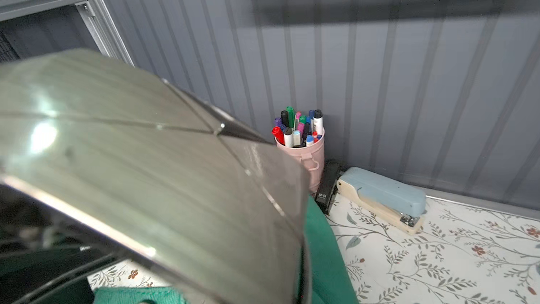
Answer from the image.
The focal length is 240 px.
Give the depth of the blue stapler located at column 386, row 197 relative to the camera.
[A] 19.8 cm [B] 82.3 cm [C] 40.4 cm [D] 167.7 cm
[C]
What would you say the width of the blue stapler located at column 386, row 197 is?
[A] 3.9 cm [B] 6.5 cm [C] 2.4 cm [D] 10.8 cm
[B]
